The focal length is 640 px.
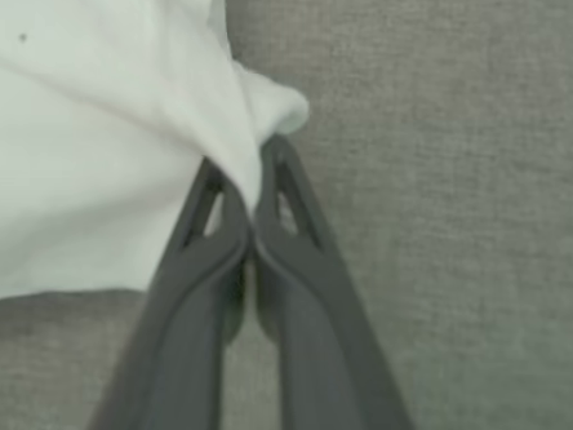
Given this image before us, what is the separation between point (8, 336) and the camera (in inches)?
6.19

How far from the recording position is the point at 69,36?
0.13 m

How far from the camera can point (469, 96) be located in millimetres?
165

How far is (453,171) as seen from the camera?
15.8 cm

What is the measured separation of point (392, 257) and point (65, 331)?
0.266ft

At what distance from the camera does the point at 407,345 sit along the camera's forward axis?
14.7 cm

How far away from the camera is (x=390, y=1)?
17.7 cm

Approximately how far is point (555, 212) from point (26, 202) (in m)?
0.12

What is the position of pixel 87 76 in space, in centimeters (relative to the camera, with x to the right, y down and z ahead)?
(-4.2, -2.9, 12.6)

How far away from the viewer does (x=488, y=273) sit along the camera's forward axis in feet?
0.49

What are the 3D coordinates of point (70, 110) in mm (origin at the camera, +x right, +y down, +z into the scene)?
(-46, -22, 129)

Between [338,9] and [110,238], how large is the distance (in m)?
0.10

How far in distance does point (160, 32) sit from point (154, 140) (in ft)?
0.07

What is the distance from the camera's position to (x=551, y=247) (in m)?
0.15

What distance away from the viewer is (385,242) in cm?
15.4

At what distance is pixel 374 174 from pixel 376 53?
3.6cm

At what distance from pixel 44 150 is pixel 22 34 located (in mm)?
30

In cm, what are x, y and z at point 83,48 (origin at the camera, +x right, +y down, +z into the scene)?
(-4.4, -3.6, 12.9)
